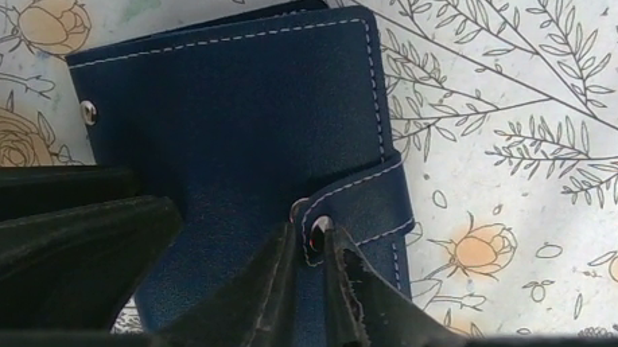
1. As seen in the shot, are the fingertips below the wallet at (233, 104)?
yes
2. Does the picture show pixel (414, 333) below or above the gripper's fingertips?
below
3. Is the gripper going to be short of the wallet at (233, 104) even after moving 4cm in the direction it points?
no
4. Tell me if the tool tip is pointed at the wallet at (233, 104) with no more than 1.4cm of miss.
no
